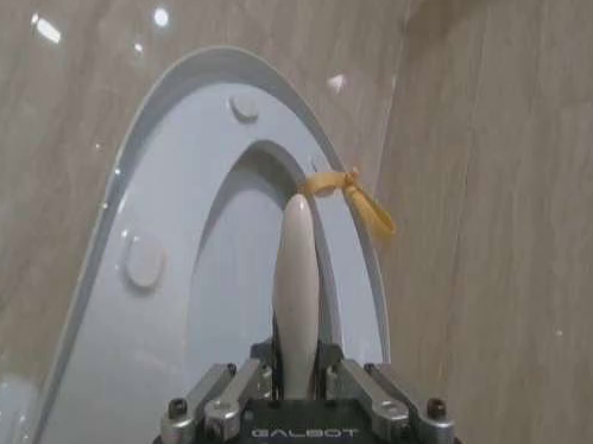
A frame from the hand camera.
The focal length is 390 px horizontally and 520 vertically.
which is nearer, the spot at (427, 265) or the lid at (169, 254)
The lid at (169, 254).
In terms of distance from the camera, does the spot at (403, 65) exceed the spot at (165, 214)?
Yes.
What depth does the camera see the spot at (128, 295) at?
29.9 centimeters.
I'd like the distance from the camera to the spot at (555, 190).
71.7 centimeters.
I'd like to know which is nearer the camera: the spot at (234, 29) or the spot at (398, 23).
The spot at (234, 29).
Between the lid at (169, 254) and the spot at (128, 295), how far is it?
4.4 centimeters.
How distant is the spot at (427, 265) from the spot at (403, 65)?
49.1 centimeters.
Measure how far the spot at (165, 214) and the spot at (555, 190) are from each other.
69.9 centimeters.
